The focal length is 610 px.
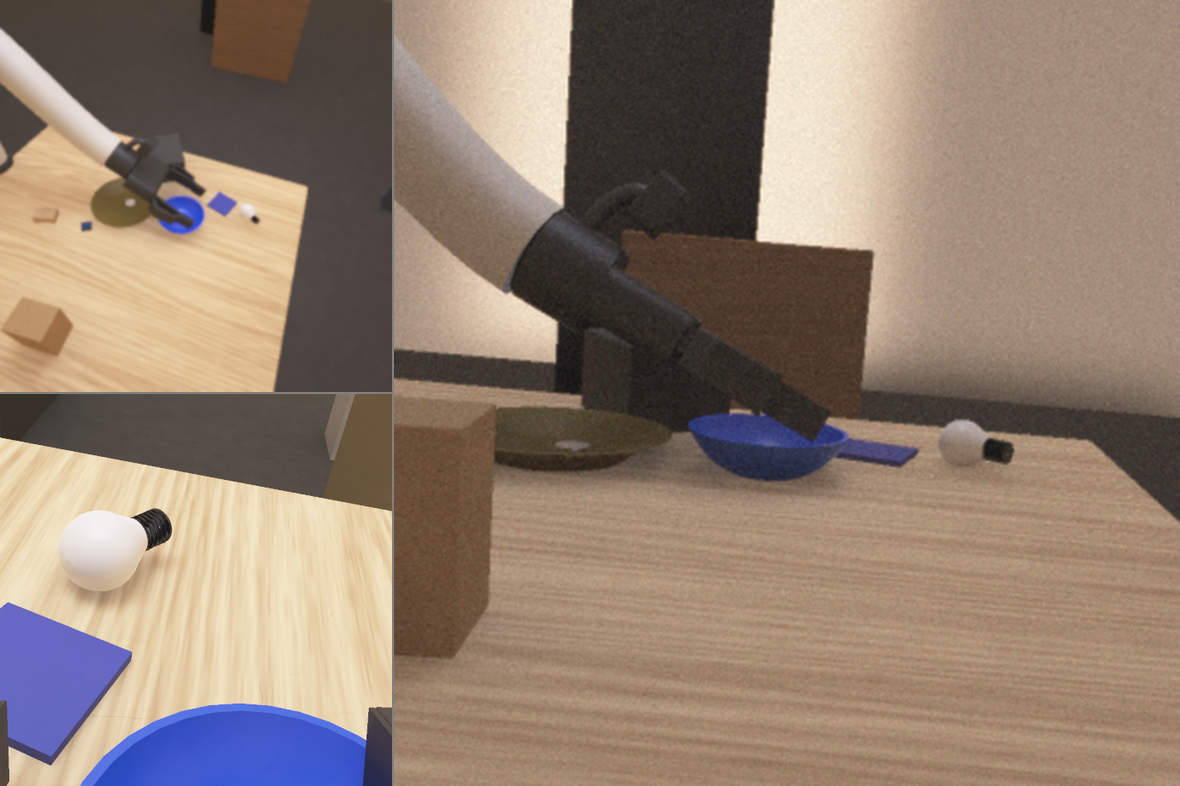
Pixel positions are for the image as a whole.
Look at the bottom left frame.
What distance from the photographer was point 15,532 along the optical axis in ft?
0.957

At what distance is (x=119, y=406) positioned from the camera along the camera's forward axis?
2.142 m

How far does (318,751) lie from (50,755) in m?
0.082

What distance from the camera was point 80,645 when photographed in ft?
0.752

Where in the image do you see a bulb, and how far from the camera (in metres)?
(108, 546), 0.244 metres

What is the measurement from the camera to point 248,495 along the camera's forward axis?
362 mm

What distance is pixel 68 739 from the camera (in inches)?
7.76

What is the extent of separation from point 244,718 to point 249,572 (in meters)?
0.123

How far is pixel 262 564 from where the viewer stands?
0.304 m

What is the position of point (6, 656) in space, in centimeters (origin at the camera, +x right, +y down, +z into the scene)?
(-6.8, 2.4, 21.9)

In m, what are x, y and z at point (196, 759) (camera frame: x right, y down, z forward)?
(0.000, 0.051, 0.179)

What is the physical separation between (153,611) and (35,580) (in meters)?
0.054

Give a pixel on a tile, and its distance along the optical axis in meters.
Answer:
(26, 675), 0.213 meters

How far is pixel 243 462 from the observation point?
192.5cm

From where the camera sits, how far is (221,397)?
2385mm
